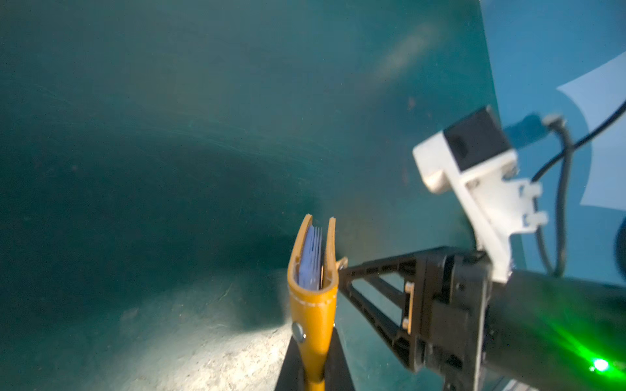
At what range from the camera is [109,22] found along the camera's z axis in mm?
149

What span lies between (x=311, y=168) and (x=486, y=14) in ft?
1.945

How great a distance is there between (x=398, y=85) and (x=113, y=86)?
305 millimetres

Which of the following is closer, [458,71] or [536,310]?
[536,310]

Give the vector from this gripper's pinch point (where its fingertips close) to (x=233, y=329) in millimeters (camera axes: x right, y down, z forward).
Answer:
(-56, 28, 72)

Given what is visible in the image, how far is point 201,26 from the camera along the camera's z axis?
0.177 m

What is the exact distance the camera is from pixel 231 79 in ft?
0.607

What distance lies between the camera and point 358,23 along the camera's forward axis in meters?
0.269

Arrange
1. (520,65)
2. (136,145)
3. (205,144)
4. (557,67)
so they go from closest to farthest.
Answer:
(136,145), (205,144), (557,67), (520,65)

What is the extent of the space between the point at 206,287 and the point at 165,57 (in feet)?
0.532

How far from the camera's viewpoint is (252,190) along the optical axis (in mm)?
184

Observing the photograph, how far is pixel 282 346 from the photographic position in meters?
0.183

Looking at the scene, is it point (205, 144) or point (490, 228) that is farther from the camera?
point (205, 144)

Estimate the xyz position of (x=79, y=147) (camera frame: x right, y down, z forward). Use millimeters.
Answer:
(-141, -41, 135)

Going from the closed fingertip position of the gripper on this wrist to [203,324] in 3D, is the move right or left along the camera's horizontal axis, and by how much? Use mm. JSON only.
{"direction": "left", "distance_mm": 74}

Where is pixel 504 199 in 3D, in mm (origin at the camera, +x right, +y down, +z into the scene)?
(114, -10, 127)

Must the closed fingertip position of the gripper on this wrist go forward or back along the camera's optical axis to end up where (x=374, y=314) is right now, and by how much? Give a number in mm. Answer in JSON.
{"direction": "forward", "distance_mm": 65}

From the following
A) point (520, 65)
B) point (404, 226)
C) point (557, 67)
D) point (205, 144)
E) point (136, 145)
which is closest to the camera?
point (136, 145)

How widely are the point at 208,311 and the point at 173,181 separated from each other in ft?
0.299

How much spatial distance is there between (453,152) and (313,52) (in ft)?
0.596

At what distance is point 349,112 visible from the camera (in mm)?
246

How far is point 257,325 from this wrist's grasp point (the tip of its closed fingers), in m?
0.095

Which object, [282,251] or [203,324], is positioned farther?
[282,251]

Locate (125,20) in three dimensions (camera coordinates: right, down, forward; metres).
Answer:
(-0.127, -0.129, 0.153)

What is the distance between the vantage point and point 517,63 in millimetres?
456

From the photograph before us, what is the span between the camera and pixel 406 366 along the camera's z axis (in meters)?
0.136

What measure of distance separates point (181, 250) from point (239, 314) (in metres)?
0.062
